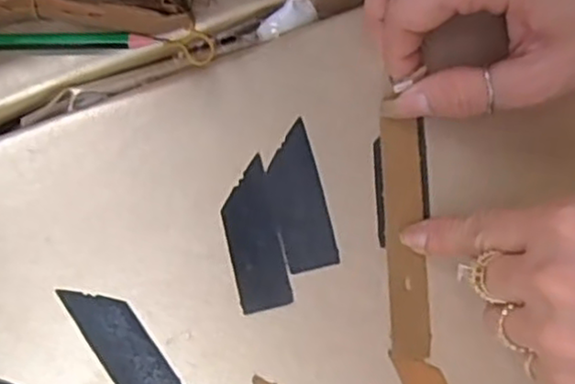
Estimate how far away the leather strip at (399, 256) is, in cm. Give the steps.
Edges: (401, 119), (410, 358)
Physical span ~ 10.3 cm
Apparent span = sqrt((410 - 401)**2 + (358 - 119)**2) = 239 px
Focal length ~ 690 px
Depth = focal length * physical span / apparent span = 690 * 10.3 / 239 = 29.7 cm
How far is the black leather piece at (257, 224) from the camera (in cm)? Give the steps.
Edges: (253, 158), (287, 305)
Physical span ~ 6.6 cm
Apparent span = sqrt((287 - 253)**2 + (305 - 158)**2) = 151 px
Depth = focal length * physical span / apparent span = 690 * 6.6 / 151 = 30.2 cm
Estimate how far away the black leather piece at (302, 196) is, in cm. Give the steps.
Edges: (294, 122), (330, 265)
Physical span ~ 6.5 cm
Apparent span = sqrt((330 - 294)**2 + (265 - 122)**2) = 147 px
Depth = focal length * physical span / apparent span = 690 * 6.5 / 147 = 30.5 cm
